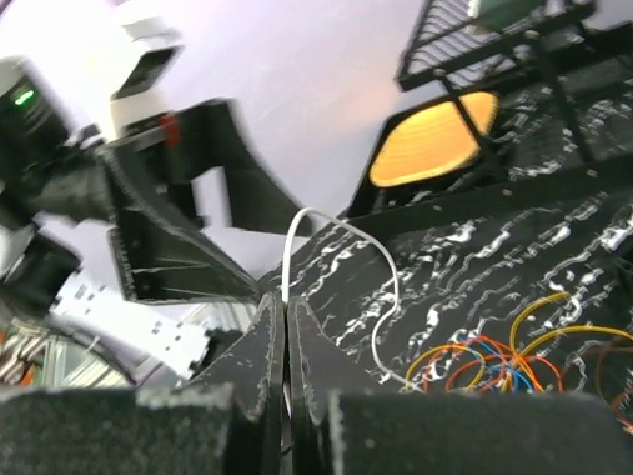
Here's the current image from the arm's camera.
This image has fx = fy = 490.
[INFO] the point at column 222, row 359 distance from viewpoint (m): 0.093
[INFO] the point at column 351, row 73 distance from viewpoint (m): 0.863
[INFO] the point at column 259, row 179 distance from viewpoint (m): 0.370
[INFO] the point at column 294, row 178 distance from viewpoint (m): 0.920
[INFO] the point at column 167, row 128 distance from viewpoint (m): 0.329
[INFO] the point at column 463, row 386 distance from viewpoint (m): 0.566
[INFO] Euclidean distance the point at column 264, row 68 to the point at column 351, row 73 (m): 0.159
